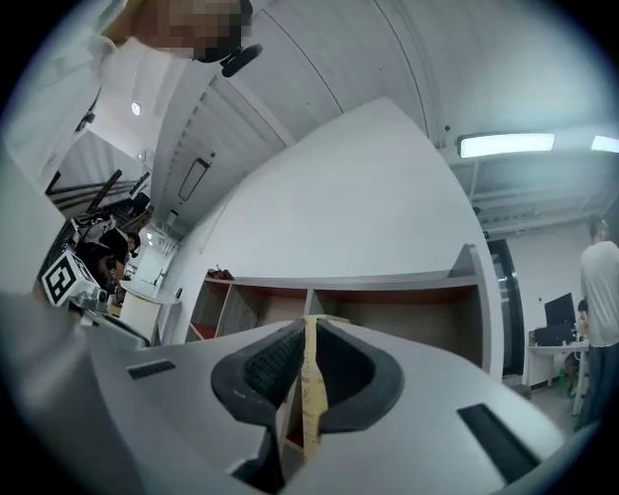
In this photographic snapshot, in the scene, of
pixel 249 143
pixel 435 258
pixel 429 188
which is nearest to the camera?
pixel 435 258

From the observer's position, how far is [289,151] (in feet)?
4.440

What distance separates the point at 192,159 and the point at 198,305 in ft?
8.029

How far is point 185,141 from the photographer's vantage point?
1.526 meters

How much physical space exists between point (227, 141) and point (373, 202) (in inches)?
82.25

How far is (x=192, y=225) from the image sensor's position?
3.554 m

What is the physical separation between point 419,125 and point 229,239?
81.04 inches

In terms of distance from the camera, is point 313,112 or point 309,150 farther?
point 313,112

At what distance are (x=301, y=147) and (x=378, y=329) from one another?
144.4 centimetres

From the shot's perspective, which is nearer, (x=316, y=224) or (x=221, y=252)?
(x=316, y=224)

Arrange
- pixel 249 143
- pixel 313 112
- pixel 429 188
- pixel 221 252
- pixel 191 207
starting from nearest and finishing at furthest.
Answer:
pixel 429 188, pixel 221 252, pixel 313 112, pixel 249 143, pixel 191 207

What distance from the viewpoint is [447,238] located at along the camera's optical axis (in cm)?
27.2

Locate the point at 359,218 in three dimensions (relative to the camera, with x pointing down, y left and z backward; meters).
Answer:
(-0.090, -0.156, -0.450)

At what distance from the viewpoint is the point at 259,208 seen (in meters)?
0.977

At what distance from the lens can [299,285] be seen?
286 millimetres

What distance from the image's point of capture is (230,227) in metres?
1.174

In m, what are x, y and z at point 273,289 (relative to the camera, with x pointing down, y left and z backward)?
(0.103, 0.089, -0.357)

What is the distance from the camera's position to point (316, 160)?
0.854 metres

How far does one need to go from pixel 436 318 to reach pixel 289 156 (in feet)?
4.894

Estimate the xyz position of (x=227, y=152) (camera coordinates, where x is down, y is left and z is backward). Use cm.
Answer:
(-131.0, 112.6, -170.1)

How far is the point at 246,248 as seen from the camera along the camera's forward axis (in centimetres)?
79.6

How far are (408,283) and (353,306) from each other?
0.168m

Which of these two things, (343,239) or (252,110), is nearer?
(343,239)
